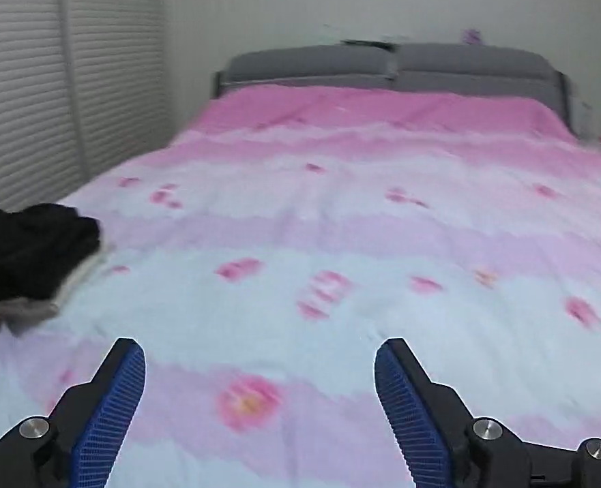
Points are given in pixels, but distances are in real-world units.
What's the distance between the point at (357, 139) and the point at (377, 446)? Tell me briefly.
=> It comes to 3.4 feet.
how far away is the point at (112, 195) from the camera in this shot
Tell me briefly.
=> The point at (112, 195) sits about 3.2 feet away.
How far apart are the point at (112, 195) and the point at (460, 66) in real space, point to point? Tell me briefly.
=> About 5.6 feet apart.
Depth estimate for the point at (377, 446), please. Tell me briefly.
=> It's about 1.3 feet away.
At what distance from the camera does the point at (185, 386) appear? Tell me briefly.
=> 1.5 feet.
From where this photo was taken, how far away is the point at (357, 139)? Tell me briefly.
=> The depth is 4.2 feet.
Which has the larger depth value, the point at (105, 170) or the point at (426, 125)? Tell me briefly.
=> The point at (105, 170) sits farther back.
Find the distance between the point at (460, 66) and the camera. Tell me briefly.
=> Somewhere near 6.1 feet.
